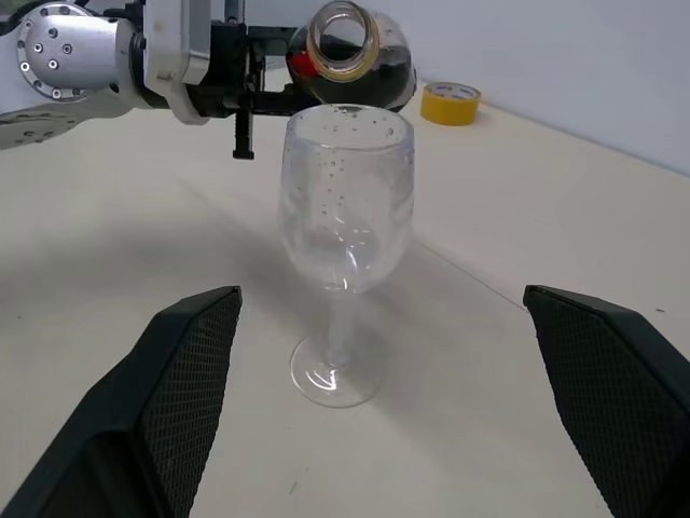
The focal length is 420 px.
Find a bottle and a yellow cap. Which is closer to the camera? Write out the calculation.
Bottle: pixel (360, 64), depth ~ 20.7 cm
Yellow cap: pixel (449, 103), depth ~ 64.7 cm
Comparison: 20.7 < 64.7
Answer: bottle
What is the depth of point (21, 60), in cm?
24.1
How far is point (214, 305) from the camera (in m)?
0.086
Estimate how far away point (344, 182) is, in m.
0.192
